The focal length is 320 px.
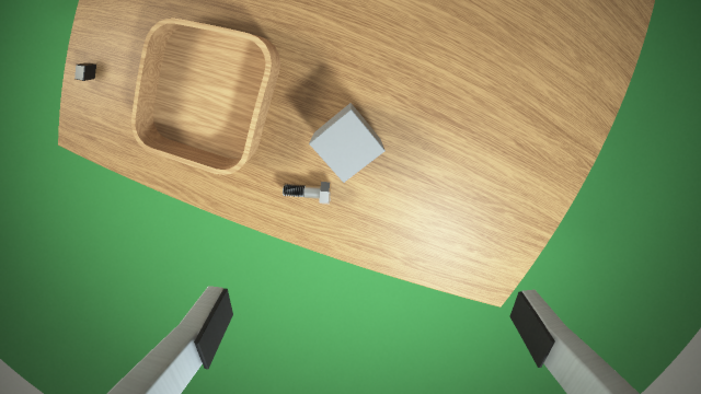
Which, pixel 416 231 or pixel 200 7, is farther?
pixel 416 231

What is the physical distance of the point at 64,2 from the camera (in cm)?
75.0

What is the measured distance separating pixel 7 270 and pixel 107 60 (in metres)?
2.547

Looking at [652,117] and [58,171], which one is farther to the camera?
[58,171]

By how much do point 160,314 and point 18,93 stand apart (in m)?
1.356

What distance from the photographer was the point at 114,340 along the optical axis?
1496 mm

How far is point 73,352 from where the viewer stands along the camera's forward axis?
1.631m

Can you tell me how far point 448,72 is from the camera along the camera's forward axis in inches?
13.16

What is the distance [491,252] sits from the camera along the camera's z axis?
0.432 metres

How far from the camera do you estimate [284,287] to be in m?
1.265

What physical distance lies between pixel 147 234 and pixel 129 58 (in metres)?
1.088

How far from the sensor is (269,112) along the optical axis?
13.87 inches

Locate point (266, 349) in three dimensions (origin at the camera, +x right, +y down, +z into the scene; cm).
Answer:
(-41.8, 76.2, 143.5)

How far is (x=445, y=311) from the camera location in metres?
1.330

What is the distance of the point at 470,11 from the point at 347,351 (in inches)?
58.80

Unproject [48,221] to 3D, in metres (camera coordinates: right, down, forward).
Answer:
(-1.594, 0.130, 1.152)

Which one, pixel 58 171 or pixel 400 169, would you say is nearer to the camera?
pixel 400 169

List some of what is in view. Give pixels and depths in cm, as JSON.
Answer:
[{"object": "bolt", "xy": [309, 192], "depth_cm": 37.1}, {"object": "block", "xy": [346, 142], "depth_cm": 31.3}, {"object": "tray", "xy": [204, 94], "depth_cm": 33.8}]
